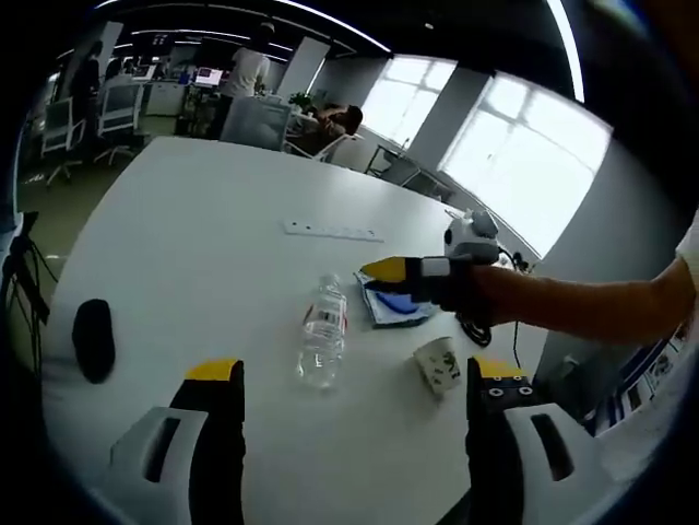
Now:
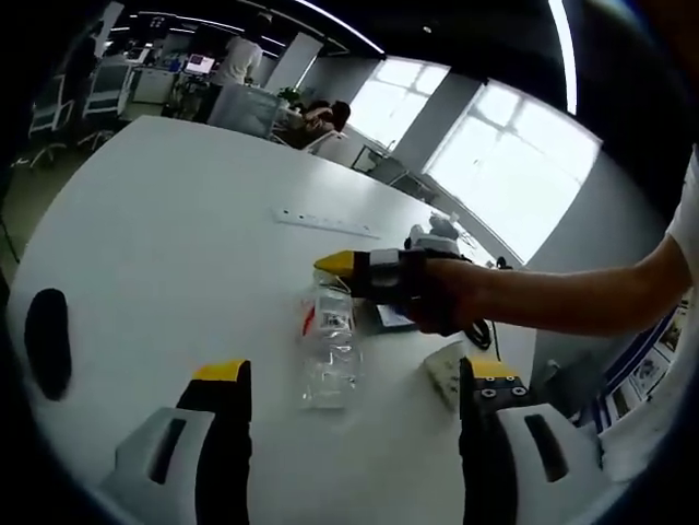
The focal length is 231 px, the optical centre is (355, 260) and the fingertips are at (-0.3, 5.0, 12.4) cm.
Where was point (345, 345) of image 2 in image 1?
[336, 342]
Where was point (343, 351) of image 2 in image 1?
[335, 347]
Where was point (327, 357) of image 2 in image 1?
[320, 352]
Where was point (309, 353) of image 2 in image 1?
[305, 349]
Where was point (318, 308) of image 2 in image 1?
[315, 310]
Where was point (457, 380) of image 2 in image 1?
[440, 373]
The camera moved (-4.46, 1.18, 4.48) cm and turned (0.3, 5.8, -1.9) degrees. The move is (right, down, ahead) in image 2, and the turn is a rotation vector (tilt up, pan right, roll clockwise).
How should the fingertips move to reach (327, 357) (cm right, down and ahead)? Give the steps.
Same point in image 1: (320, 352)
Lens distortion: small
Corrected for the turn = (320, 352) rotated by (-0.3, -5.8, 1.9) degrees = (292, 354)
Parallax in x = 292 − 327 = -35 px
Pixels from centre = 292 − 355 = -63 px
Depth = (focal length × move right − pixels from centre × move ahead) ÷ parallax = (231 × (-4.46) − (-63) × 4.48) ÷ (-35) = (-1030.26 − (-282.24)) ÷ (-35) = -748.02 ÷ (-35) = 21.4 cm
Right of the camera ≈ -2.8 cm
Down from the camera ≈ 9.5 cm
From the fingertips = (right, down, depth) − fingertips = (-2.8, 9.5, 21.4) − (-0.3, 5.0, 12.4) = (-2.5, 4.5, 9.0) cm
Is that point where the fingertips would close? no
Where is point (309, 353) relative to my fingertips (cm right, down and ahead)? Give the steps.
Same point in image 1: (305, 349)
Lens distortion: small
Corrected for the turn = (305, 349) rotated by (-0.3, -5.8, 1.9) degrees = (277, 351)
Parallax in x = 277 − 309 = -32 px
Pixels from centre = 277 − 355 = -78 px
Depth = (focal length × move right − pixels from centre × move ahead) ÷ parallax = (231 × (-4.46) − (-78) × 4.48) ÷ (-32) = (-1030.26 − (-349.44)) ÷ (-32) = -680.82 ÷ (-32) = 21.3 cm
Right of the camera ≈ -4.6 cm
Down from the camera ≈ 9.2 cm
From the fingertips = (right, down, depth) − fingertips = (-4.6, 9.2, 21.3) − (-0.3, 5.0, 12.4) = (-4.3, 4.2, 8.9) cm
Is that point where the fingertips would close? no
